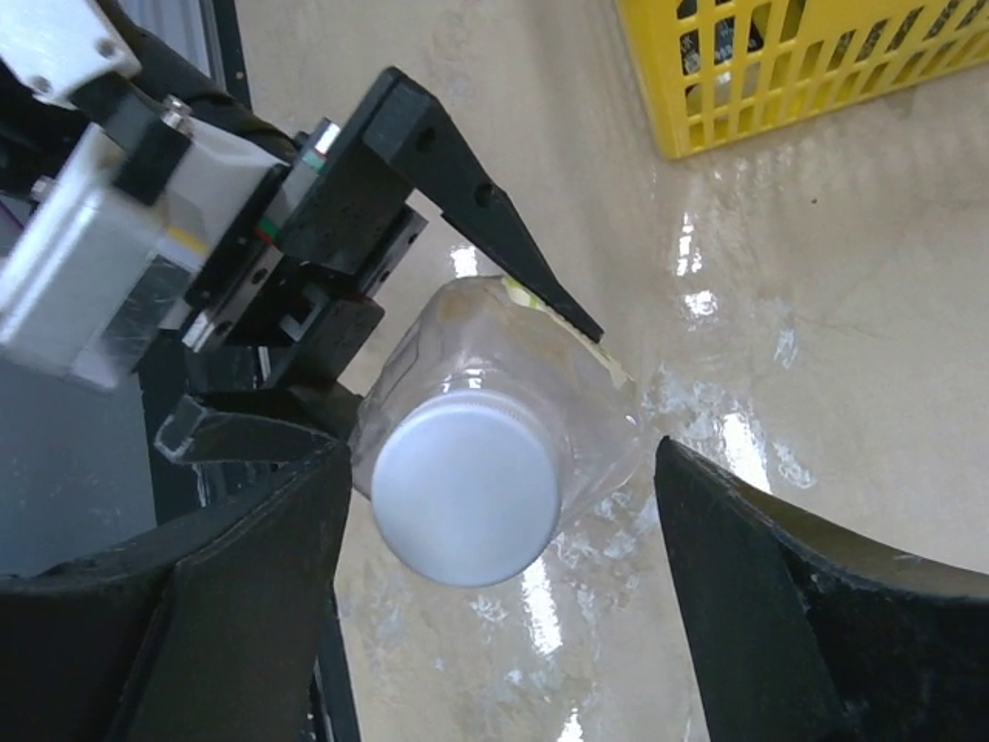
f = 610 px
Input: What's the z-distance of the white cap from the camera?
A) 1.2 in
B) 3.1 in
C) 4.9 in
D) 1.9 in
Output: C) 4.9 in
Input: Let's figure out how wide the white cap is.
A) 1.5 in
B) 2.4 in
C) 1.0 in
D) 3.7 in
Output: A) 1.5 in
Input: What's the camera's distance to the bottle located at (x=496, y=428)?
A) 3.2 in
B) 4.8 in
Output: B) 4.8 in
